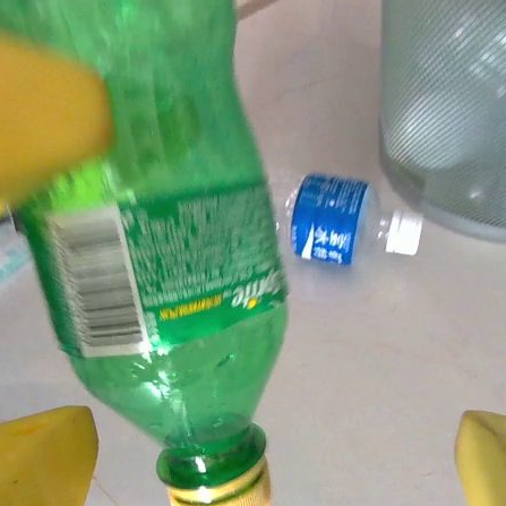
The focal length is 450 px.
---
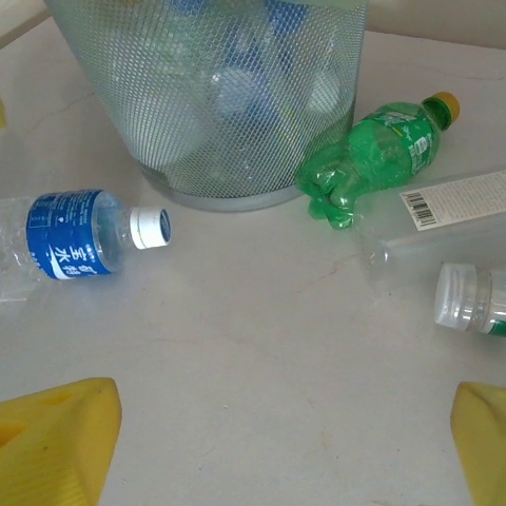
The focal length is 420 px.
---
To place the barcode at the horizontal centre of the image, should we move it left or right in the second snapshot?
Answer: left
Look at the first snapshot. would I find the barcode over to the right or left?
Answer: left
